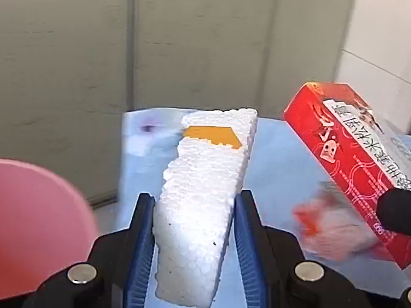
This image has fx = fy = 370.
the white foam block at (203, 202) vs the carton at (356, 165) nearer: white foam block
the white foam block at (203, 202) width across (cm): 2.5
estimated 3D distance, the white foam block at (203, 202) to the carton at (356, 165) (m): 0.081
